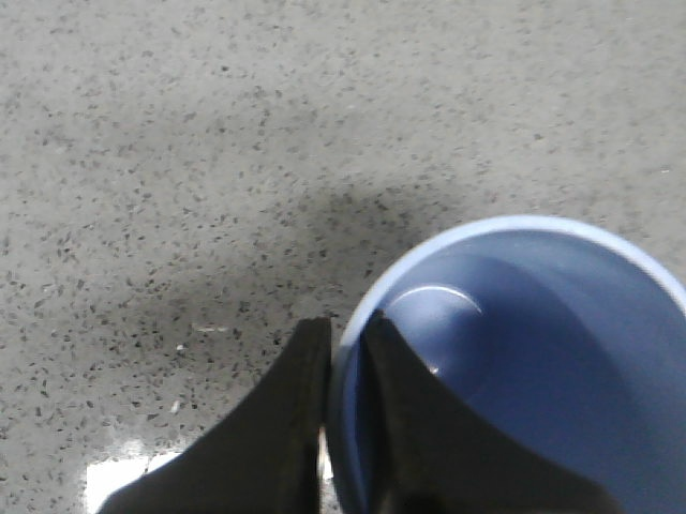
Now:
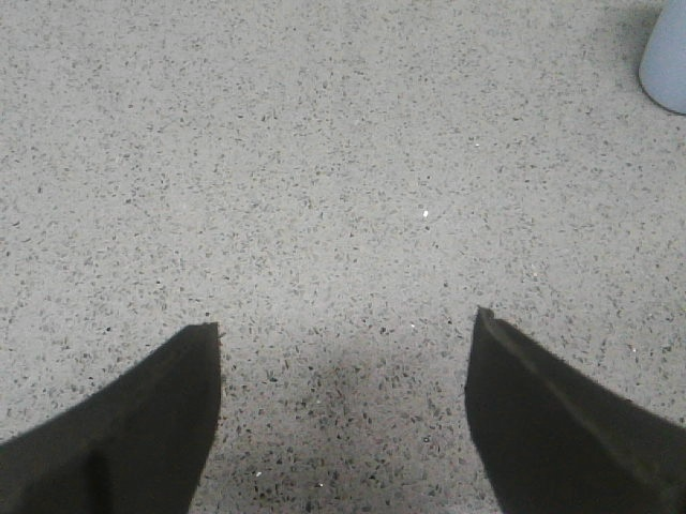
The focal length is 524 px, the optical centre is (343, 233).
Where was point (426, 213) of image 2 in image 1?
out of view
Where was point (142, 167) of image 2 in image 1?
out of view
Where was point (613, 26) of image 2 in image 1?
out of view
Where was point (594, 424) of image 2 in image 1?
on the gripper
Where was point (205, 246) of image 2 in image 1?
out of view
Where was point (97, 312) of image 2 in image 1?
out of view
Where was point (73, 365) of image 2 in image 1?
out of view
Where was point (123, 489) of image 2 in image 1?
on the gripper
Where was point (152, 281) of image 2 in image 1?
out of view
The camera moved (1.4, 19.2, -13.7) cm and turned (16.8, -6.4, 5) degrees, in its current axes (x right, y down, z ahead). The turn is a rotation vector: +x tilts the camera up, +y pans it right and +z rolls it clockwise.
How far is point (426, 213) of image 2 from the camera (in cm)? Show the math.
Same point in image 1: out of view, so can't triangulate
Depth: about 28.6 cm
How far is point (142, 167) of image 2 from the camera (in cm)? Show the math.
Same point in image 1: out of view, so can't triangulate
Depth: about 29.3 cm
